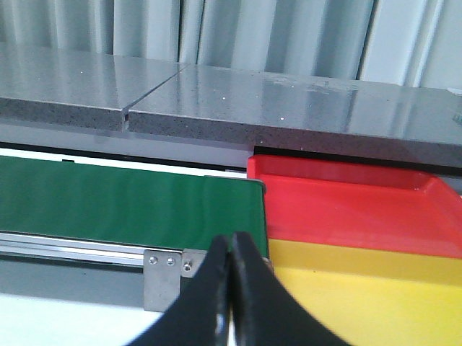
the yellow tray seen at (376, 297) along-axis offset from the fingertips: 20.3 cm
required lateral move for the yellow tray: Right
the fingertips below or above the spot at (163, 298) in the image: Above
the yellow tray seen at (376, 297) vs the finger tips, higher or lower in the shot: Lower
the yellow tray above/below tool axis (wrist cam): Down by 18.9 cm
